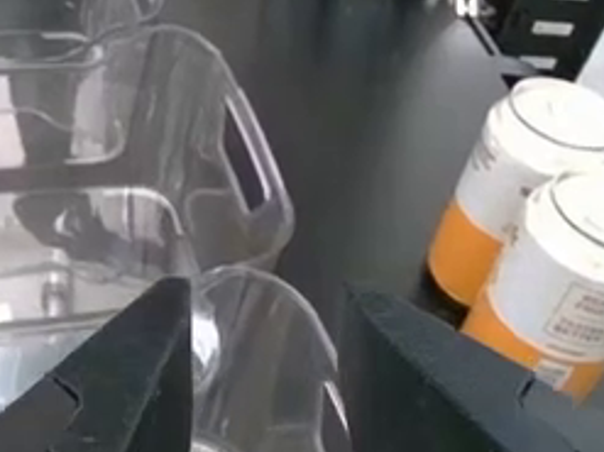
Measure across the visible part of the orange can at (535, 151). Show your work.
Physical size ≈ 12.3 cm
Opposite edges: (428, 259), (594, 93)
Apparent size = √((594 - 428)² + (259 - 93)²) = 235 px
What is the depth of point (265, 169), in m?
0.35
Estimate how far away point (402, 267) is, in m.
0.46
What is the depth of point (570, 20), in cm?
83.8
